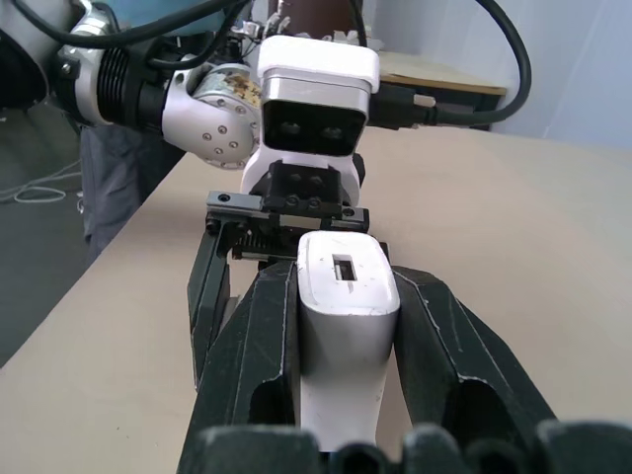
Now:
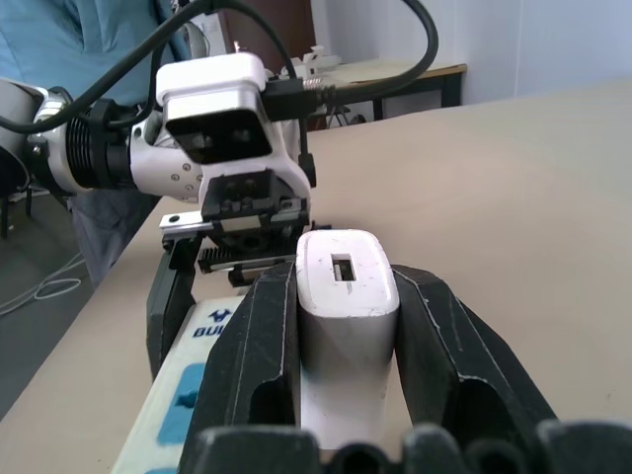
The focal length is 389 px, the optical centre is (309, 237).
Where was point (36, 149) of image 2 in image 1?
[65, 66]
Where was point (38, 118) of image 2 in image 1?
[75, 31]
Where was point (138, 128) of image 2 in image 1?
[181, 74]
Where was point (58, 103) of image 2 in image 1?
[101, 22]
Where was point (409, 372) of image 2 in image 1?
on the gripper
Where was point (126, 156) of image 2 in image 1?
[161, 100]
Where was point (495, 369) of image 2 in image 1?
on the gripper
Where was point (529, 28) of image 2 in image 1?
[582, 72]
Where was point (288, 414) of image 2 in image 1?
on the gripper
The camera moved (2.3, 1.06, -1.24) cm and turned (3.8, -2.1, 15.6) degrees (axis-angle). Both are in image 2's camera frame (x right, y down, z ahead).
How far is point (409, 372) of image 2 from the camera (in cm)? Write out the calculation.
Match in image 1: it moves with the camera, so can't triangulate
Depth by eye ≈ 7.7 cm
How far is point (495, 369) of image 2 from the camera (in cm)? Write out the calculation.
Match in image 1: it moves with the camera, so can't triangulate
Depth by eye ≈ 6.1 cm
